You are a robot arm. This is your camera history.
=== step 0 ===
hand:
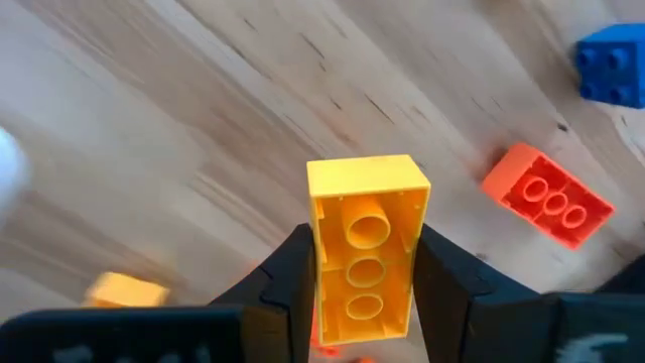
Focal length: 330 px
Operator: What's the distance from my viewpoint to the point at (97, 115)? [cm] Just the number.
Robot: 15.8
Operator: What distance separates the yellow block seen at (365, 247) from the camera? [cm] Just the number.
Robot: 9.4
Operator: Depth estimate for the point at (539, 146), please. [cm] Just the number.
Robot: 18.6
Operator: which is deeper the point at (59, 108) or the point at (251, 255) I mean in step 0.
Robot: point at (251, 255)
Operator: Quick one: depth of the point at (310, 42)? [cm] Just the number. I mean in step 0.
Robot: 15.5
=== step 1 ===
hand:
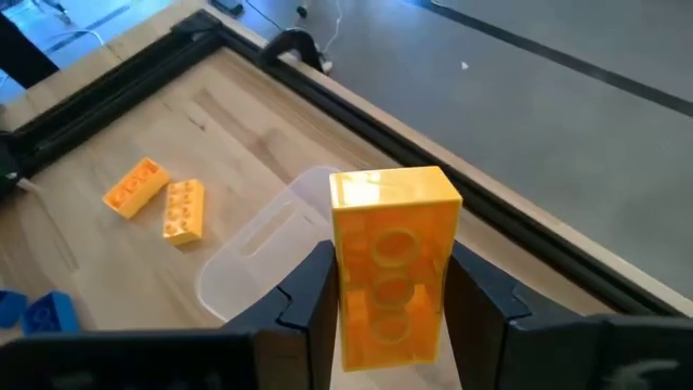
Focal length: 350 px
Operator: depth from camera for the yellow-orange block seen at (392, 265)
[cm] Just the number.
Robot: 9.4
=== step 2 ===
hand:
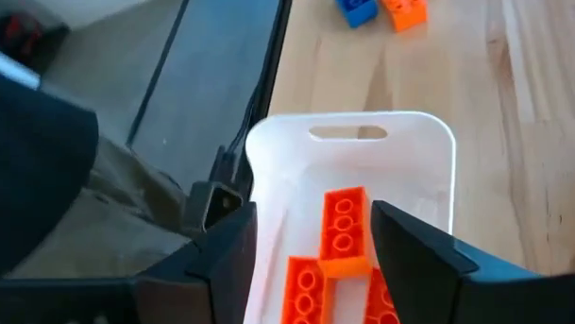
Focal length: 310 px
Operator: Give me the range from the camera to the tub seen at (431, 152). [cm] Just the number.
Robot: 19.3
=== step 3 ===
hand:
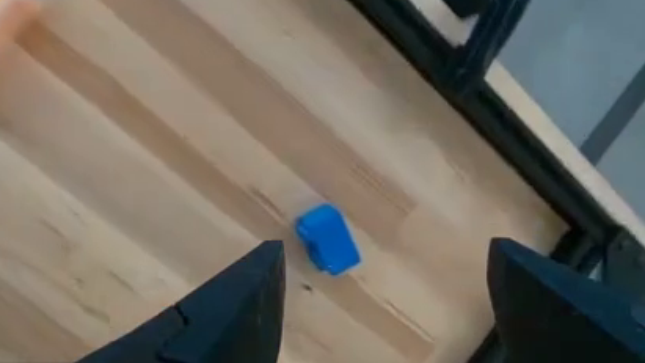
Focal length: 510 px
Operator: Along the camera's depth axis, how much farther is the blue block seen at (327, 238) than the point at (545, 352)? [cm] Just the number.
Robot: 19.9
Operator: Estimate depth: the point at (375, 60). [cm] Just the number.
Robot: 31.1
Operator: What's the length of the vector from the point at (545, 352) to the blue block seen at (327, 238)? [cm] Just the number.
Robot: 20.1
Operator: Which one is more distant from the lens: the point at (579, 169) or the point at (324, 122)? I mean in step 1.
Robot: point at (579, 169)
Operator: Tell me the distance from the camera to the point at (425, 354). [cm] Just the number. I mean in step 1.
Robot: 10.9
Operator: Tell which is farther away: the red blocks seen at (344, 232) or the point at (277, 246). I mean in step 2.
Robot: point at (277, 246)
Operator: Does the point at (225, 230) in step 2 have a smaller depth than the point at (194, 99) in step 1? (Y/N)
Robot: Y
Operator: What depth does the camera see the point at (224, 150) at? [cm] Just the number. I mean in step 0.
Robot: 17.0
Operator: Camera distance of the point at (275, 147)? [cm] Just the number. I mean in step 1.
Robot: 40.7
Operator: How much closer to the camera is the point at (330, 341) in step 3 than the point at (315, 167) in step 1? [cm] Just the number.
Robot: 6.4
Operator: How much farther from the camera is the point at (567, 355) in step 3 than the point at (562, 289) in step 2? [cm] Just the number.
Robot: 3.4
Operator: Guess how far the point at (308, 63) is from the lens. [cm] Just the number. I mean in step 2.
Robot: 34.5
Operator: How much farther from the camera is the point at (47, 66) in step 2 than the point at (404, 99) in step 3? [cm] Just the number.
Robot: 254.3
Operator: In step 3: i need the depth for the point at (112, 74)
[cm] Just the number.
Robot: 27.8
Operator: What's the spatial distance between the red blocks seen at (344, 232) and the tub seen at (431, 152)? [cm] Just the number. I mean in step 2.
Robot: 7.7
